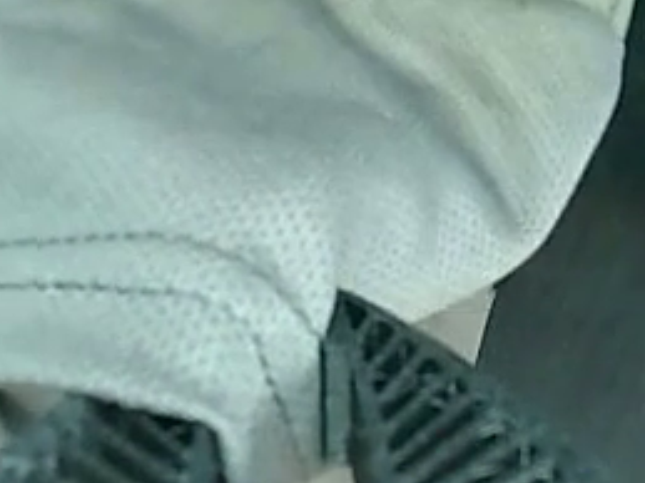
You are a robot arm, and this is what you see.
Operator: For this image, determine the depth of the spot at (633, 419). Measure in m. Reply in plain English.
Robot: The spot at (633, 419) is at a depth of 0.284 metres.
Operator: Calculate the distance from the spot at (317, 352) to the spot at (596, 295). Measure in m. Reply in plain English.
Robot: The distance separating the spot at (317, 352) and the spot at (596, 295) is roughly 0.168 metres.
Operator: depth from camera for the spot at (588, 324)
Measure in m. Reply in plain English.
Robot: The z-distance from the camera to the spot at (588, 324) is 0.277 metres.
